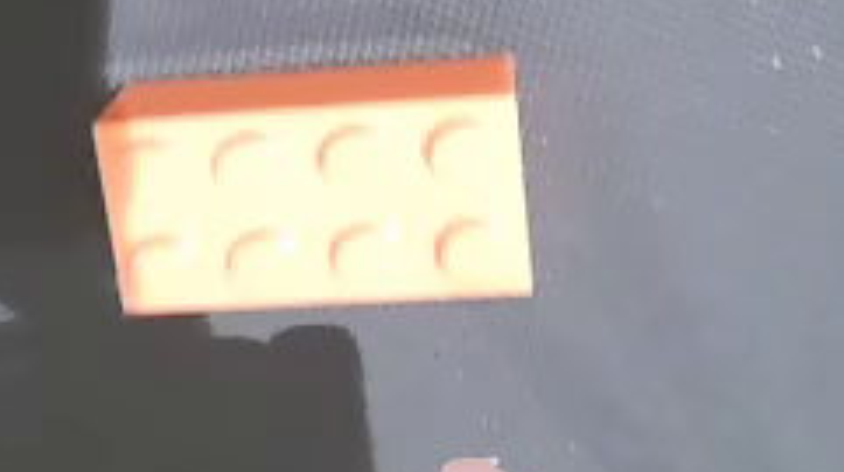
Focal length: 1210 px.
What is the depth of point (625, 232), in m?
0.093
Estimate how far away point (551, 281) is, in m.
0.094
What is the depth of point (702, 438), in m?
0.095
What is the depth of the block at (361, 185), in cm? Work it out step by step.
Real size: about 2.9 cm
Edges: (106, 200), (522, 176)
Size in the image = sqrt((522 - 106)^2 + (200 - 176)^2) = 417 px
Distance from the camera = focal length * real size / size in the image = 1210 * 2.9 / 417 = 8.4 cm
